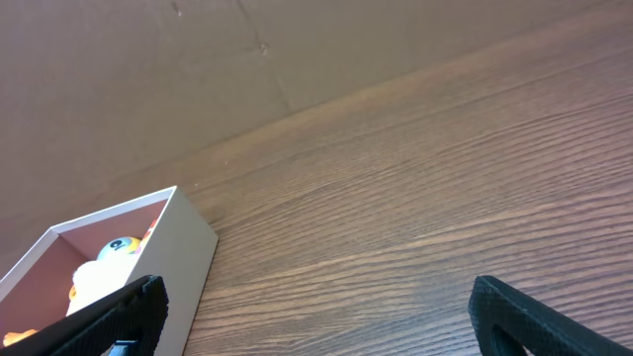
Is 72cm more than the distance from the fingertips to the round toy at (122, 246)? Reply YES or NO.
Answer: YES.
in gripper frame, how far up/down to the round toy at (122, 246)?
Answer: Down by 16.0cm.
